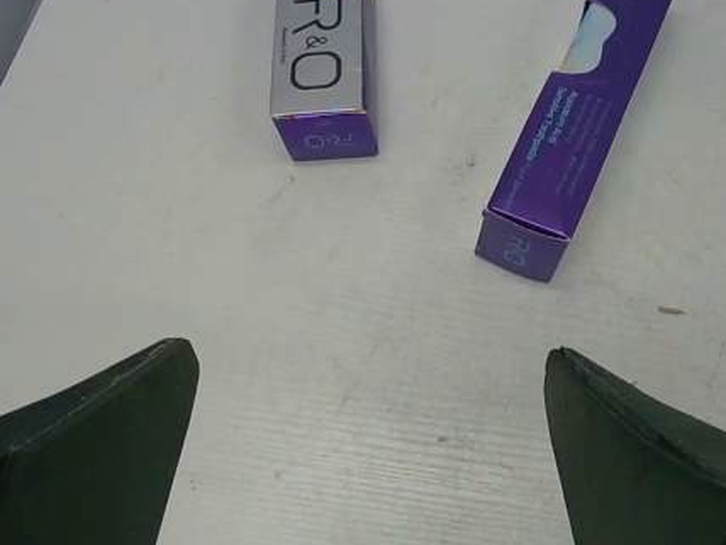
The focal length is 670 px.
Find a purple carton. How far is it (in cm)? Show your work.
Position in the image: (538, 201)
Opposite edges: (545, 84), (621, 119)
Size in pixels = √((621 - 545)² + (119 - 84)²) = 84 px
Real size ≈ 3.8 cm
Depth = focal length · real size / size in pixels = 670 · 3.8 / 84 = 30.3 cm
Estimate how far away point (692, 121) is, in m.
0.35
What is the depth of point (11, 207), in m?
0.36
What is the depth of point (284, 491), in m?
0.29
